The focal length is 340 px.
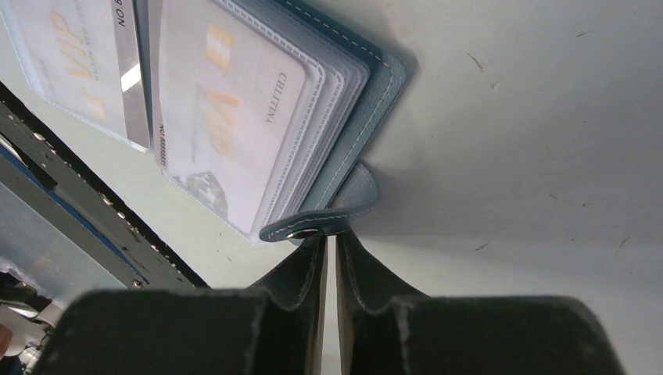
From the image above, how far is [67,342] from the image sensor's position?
3.0 cm

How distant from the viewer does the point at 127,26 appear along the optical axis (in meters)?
0.109

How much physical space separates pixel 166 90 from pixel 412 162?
8.8 centimetres

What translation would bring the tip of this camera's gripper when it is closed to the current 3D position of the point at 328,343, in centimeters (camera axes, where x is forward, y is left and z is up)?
(9.2, 0.3, -9.5)

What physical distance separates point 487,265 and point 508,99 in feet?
0.230

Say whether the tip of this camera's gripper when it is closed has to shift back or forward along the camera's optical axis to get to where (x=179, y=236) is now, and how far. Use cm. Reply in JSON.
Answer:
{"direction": "forward", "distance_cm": 7.4}

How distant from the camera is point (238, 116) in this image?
0.350 feet

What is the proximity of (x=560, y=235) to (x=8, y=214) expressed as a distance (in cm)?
45.8

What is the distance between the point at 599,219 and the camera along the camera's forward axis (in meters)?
0.102

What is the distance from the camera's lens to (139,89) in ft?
0.411

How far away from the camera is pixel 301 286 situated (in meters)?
0.078

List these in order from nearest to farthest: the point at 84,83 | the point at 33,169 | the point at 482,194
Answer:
the point at 482,194, the point at 84,83, the point at 33,169

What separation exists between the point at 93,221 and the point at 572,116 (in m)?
0.309

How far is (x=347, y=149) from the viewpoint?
0.109 m

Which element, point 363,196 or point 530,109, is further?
point 363,196

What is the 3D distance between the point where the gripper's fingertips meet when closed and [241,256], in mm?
85

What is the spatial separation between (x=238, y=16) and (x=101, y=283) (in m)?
0.397

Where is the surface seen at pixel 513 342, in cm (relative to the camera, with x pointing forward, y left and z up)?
(3.1, -1.6, -1.4)

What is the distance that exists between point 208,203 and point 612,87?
141 millimetres

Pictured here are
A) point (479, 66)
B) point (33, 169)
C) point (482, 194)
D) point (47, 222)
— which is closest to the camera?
point (479, 66)

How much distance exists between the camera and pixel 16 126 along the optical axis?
0.208m

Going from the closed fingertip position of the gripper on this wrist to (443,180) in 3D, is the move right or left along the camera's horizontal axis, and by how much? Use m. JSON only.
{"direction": "right", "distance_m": 0.039}

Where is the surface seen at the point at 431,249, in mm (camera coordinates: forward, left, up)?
(138, -40, -25)

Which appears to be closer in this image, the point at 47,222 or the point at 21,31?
the point at 21,31

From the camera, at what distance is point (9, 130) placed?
21.5cm

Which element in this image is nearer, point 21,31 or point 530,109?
point 530,109

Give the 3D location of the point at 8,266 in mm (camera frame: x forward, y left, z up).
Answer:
(523, 509, -124)
